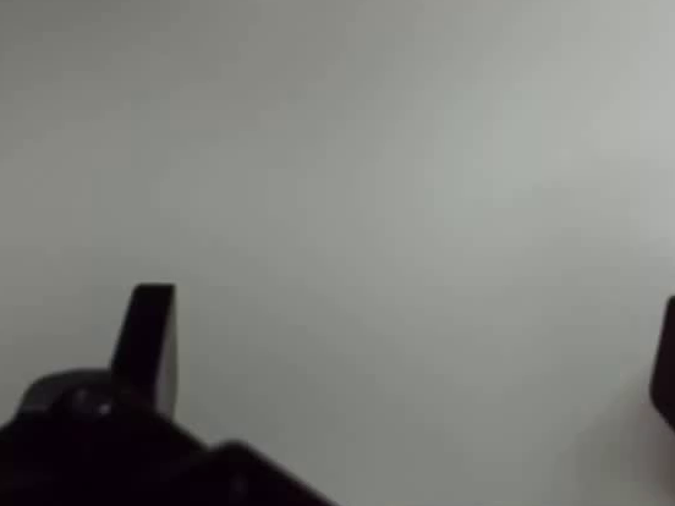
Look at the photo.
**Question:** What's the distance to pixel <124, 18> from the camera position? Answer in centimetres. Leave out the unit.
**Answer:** 58.2

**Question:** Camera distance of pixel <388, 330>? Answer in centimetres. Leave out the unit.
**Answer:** 71.5

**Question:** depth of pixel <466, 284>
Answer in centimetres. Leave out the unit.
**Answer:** 69.9

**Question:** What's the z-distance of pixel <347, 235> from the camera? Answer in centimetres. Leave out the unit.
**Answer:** 67.2

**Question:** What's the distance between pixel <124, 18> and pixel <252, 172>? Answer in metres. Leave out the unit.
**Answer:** 0.140

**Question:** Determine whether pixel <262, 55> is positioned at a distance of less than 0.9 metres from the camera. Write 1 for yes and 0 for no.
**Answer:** 1

